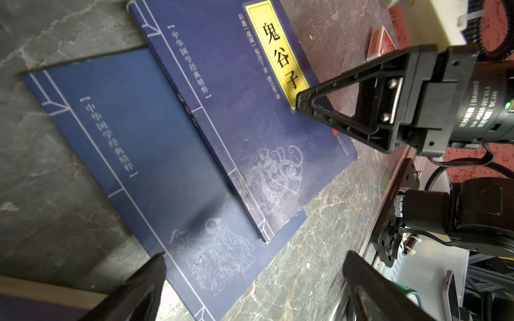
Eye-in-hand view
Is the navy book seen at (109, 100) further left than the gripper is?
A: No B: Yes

B

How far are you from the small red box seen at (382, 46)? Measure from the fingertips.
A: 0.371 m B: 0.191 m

A

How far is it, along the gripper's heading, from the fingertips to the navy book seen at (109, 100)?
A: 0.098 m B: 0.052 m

B

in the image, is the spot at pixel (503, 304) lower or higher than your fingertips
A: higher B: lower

B

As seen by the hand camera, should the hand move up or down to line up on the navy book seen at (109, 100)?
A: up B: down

A

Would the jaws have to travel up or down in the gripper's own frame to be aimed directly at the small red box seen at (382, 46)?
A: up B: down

A

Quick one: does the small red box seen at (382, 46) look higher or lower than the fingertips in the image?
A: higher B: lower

A

